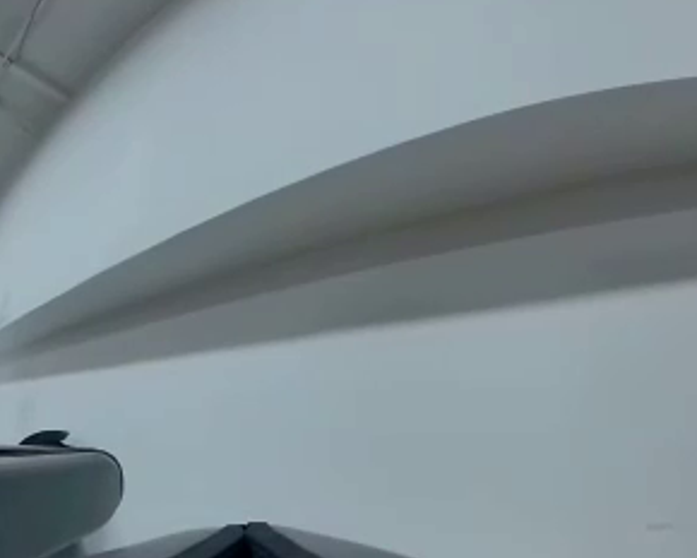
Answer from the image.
Operator: How far is the point at column 383, row 251 from me, looking through this camera? Reply in plain English.
Robot: The z-distance from the camera to the point at column 383, row 251 is 0.617 m.
Operator: What distance separates the point at column 448, row 78 from the camera? Reply in plain English.
Robot: The point at column 448, row 78 sits 0.487 m from the camera.
Operator: Checking: how far is the point at column 70, row 85 from my camera right now? Reply in plain English.
Robot: The estimated depth of the point at column 70, row 85 from the camera is 1.802 m.
Operator: Please report how much more distance separates the camera from the point at column 70, row 174 than from the point at column 145, row 313. Reply in plain English.
Robot: Along the optical axis, the point at column 70, row 174 is offset behind the point at column 145, row 313 by 0.297 m.
Operator: Estimate the camera's range to the point at column 292, row 111. Reply in plain English.
Robot: The point at column 292, row 111 has a depth from the camera of 0.596 m.
Operator: I'm checking: the point at column 457, row 92 further than 0.9 m from the camera?
Robot: no
